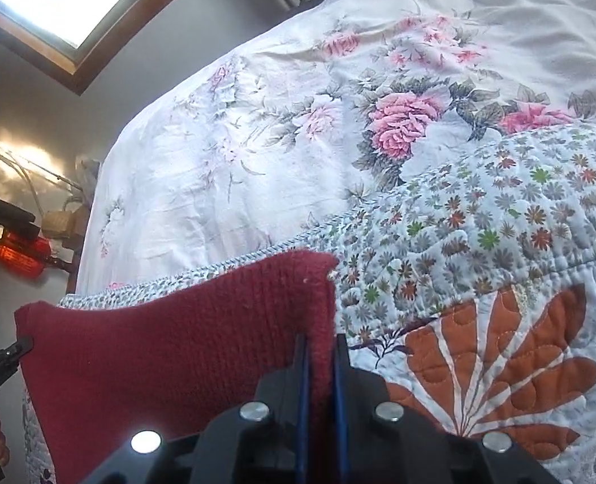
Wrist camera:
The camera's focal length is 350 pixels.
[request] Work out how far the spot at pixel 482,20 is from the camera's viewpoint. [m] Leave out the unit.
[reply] 0.461
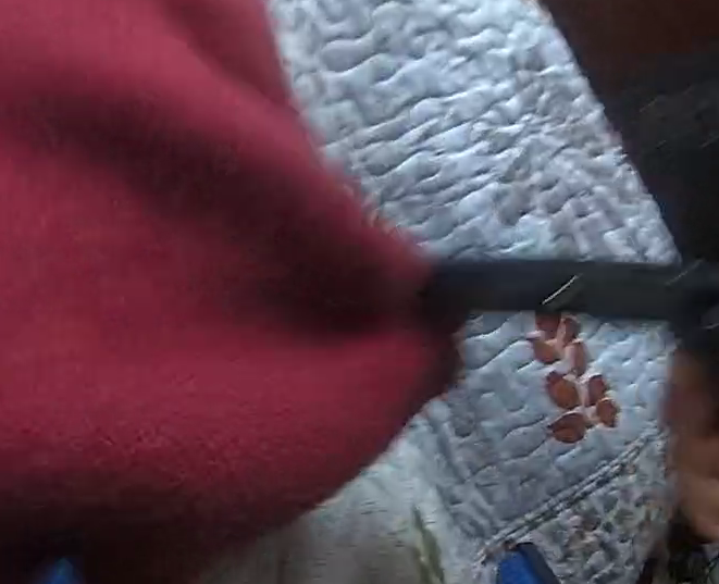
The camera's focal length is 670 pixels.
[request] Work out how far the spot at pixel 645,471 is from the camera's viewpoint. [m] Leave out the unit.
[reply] 0.449
